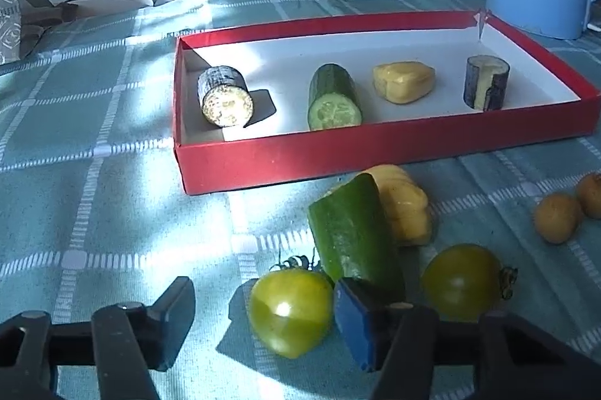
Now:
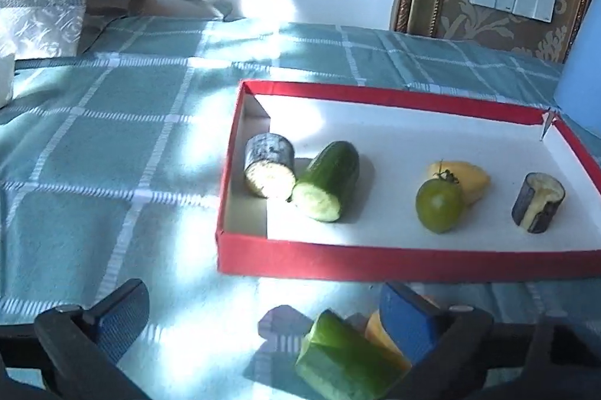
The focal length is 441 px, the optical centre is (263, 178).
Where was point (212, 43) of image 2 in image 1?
[146, 24]
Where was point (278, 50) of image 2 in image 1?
[210, 16]
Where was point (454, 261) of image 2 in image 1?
[414, 133]
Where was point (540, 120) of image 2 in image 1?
[473, 22]
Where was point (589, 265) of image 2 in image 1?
[552, 123]
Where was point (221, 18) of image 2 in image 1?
[151, 4]
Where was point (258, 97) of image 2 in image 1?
[197, 50]
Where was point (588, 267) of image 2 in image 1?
[551, 126]
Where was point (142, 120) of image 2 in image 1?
[91, 95]
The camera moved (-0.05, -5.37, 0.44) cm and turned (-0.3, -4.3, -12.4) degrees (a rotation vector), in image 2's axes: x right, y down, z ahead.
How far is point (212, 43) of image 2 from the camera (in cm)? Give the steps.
Same point in image 1: (146, 24)
Lens distortion: too large to triangulate
Depth by eye ≈ 51.1 cm
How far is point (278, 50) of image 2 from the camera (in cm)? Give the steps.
Same point in image 1: (210, 16)
Lens distortion: too large to triangulate
Depth by eye ≈ 51.0 cm
